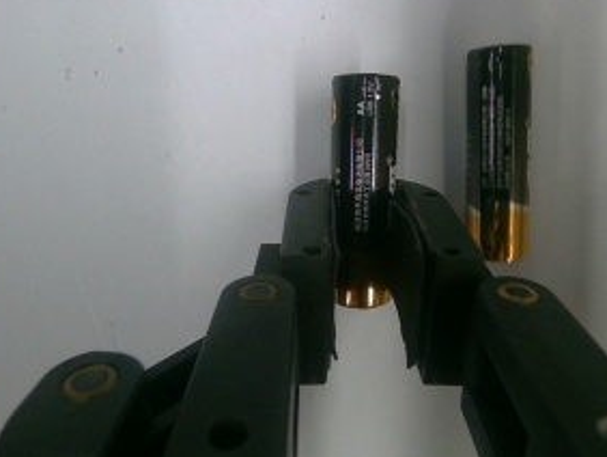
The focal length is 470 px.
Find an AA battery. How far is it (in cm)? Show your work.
Location: (364, 93)
Edges: (365, 74), (365, 307)
Apparent span = 307 - 74 = 233 px
Actual span ~ 4.5 cm
Depth = focal length * actual span / apparent span = 470 * 4.5 / 233 = 9.1 cm
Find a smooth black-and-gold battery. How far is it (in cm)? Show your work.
Location: (498, 63)
Edges: (499, 46), (499, 259)
Apparent span = 259 - 46 = 213 px
Actual span ~ 4.7 cm
Depth = focal length * actual span / apparent span = 470 * 4.7 / 213 = 10.4 cm
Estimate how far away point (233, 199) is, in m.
0.12
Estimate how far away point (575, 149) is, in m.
0.12
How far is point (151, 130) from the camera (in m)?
0.11
